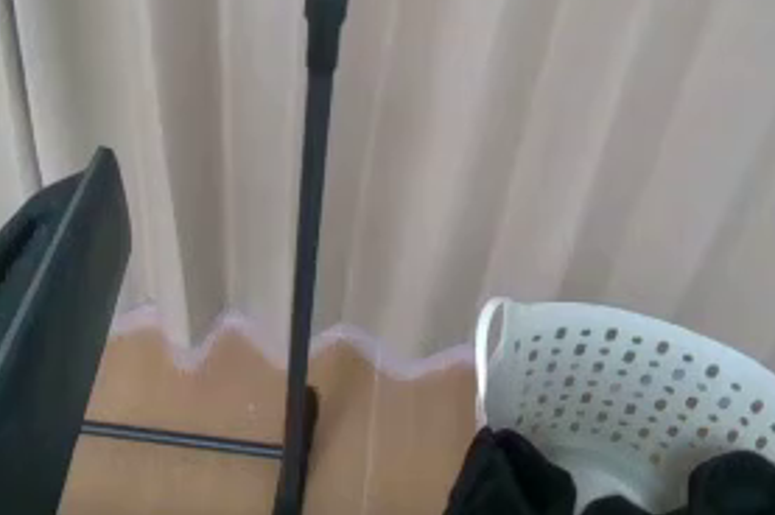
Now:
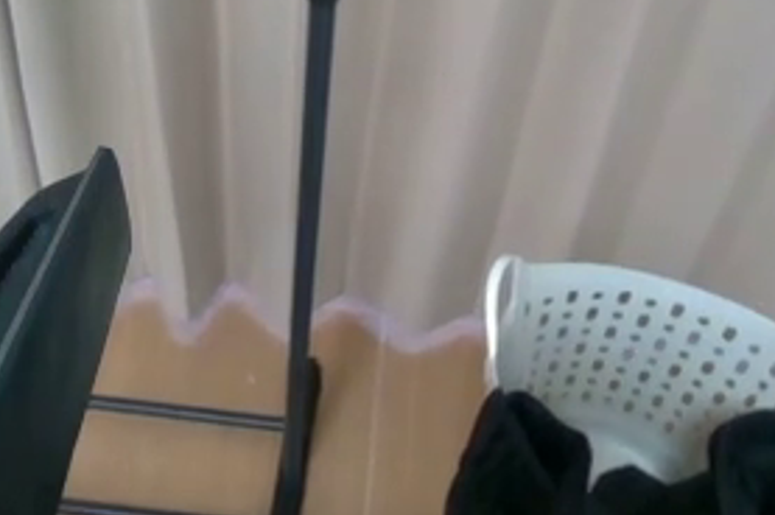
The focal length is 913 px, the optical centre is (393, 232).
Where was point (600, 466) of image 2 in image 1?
[585, 500]
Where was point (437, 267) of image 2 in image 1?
[432, 299]
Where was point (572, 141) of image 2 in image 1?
[562, 182]
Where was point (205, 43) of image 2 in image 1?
[208, 87]
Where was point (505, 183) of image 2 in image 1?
[497, 220]
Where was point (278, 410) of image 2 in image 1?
[276, 437]
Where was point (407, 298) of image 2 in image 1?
[403, 324]
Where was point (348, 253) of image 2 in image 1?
[345, 284]
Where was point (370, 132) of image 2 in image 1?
[367, 171]
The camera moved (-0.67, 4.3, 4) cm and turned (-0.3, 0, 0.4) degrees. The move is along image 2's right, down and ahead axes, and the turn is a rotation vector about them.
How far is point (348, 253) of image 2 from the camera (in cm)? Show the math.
Match in image 1: (345, 284)
Lens distortion: small
With the camera's turn undone = (345, 284) rotated by (0.3, 0, -0.4) degrees = (345, 280)
Shift in y = 280 - 253 = 27 px
Pixels from centre = 280 - 232 = 48 px
Depth = (focal length × move down - pixels from centre × move ahead) / shift = (913 × 4.3 - 48 × 4) / 27 = (3925.9 - 192) / 27 = 3733.9 / 27 = 138.3 cm
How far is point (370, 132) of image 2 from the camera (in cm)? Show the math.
Match in image 1: (367, 171)
Lens distortion: small
With the camera's turn undone = (367, 171) rotated by (0.3, 0, -0.4) degrees = (367, 166)
Shift in y = 166 - 132 = 34 px
Pixels from centre = 166 - 232 = -66 px
Depth = (focal length × move down - pixels from centre × move ahead) / shift = (913 × 4.3 - (-66) × 4) / 34 = (3925.9 - (-264)) / 34 = 4189.9 / 34 = 123.2 cm
